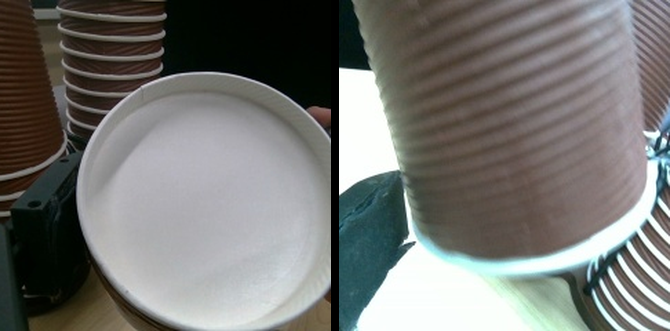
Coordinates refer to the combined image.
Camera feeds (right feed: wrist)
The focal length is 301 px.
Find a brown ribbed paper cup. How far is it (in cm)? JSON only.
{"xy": [507, 138], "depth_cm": 5.7}
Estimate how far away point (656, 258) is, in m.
0.205
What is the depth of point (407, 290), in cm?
19.8
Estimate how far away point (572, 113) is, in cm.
5.8
